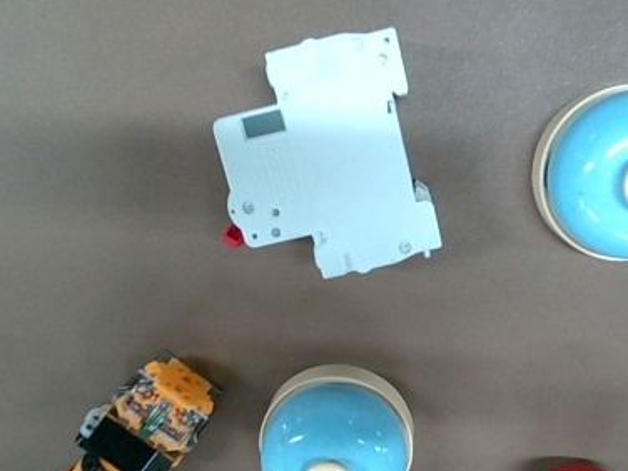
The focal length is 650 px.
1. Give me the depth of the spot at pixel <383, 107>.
The image puts the spot at pixel <383, 107> at a depth of 21 cm.
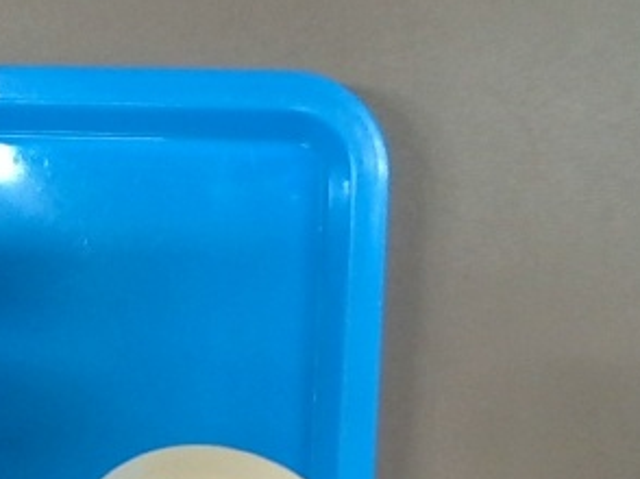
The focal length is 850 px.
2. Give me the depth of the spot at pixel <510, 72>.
The image puts the spot at pixel <510, 72> at a depth of 34 cm.
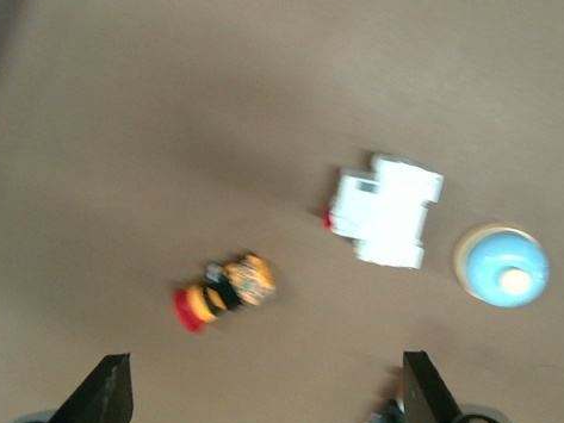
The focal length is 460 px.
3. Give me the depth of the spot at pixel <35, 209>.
The image puts the spot at pixel <35, 209> at a depth of 40 cm.
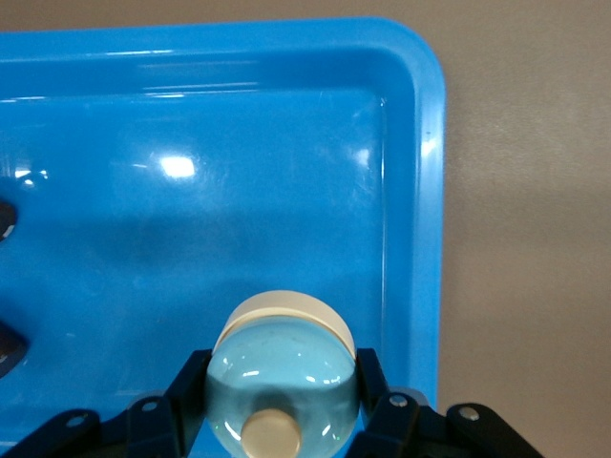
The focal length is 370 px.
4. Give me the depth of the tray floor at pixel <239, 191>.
The image puts the tray floor at pixel <239, 191> at a depth of 21 cm.
